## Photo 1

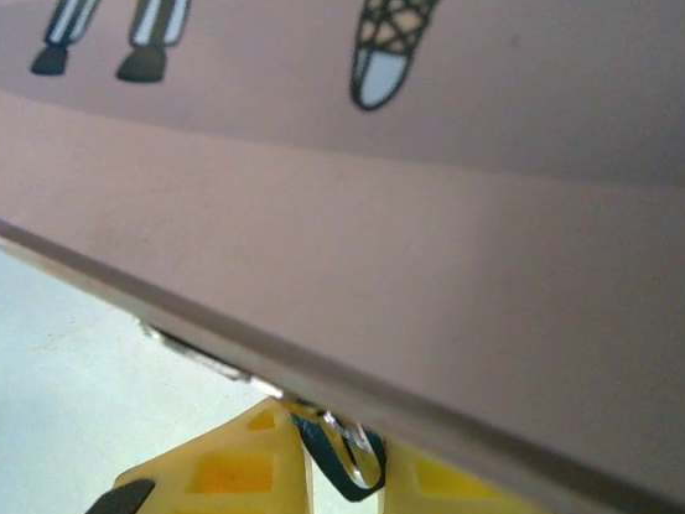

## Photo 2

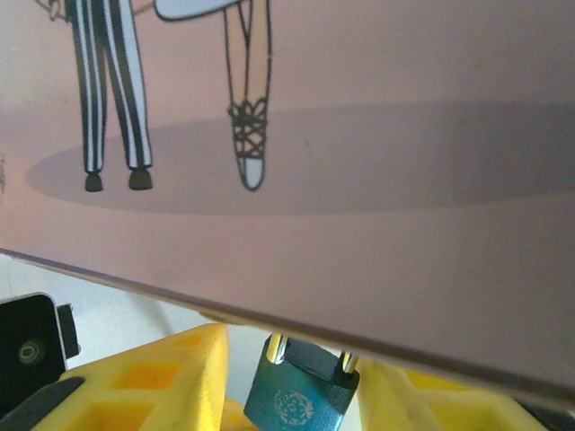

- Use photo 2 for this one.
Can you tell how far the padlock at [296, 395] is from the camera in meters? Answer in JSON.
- {"answer_m": 0.082}
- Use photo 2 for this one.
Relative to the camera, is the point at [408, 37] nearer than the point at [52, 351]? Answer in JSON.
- {"answer": true}
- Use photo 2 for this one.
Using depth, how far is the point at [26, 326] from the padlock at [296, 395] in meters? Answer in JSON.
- {"answer_m": 0.112}
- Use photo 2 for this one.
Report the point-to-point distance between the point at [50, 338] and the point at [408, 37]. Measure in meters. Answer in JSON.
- {"answer_m": 0.165}
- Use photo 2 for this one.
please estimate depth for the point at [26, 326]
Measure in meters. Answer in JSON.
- {"answer_m": 0.132}
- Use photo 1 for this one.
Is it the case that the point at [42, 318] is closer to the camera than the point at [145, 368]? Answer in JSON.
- {"answer": false}
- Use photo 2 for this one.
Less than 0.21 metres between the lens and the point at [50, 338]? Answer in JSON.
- {"answer": true}
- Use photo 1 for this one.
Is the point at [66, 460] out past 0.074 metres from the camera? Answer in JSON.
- {"answer": true}
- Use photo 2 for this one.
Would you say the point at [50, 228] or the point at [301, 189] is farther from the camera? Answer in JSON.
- {"answer": "point at [50, 228]"}
